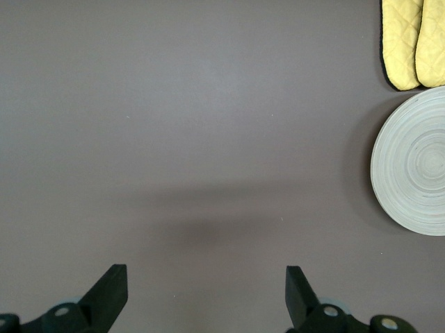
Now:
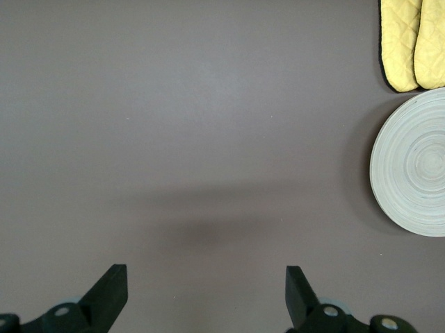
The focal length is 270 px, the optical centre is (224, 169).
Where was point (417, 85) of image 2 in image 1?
[418, 83]
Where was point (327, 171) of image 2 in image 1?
[327, 170]
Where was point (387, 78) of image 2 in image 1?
[388, 76]
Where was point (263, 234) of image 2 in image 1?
[264, 233]
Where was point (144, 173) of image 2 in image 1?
[143, 172]
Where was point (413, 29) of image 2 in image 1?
[414, 27]
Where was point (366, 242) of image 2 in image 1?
[367, 241]
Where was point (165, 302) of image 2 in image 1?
[165, 302]
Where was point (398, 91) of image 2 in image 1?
[399, 90]
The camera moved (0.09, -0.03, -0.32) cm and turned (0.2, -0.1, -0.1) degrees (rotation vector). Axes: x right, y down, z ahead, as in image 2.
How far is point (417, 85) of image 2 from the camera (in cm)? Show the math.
Match in image 1: (418, 83)
Lens distortion: small
Without the rotation = (418, 83) rotated by (-0.2, 0.1, 0.1) degrees = (419, 84)
Shift in x = 419 - 417 = 2 px, too small to triangulate
Depth ≈ 51.9 cm
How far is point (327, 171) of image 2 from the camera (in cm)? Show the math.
Match in image 1: (327, 170)
Lens distortion: small
Without the rotation = (327, 170) rotated by (-0.2, 0.1, 0.1) degrees = (328, 171)
Shift in x = 328 - 327 = 1 px, too small to triangulate
Depth ≈ 55.1 cm
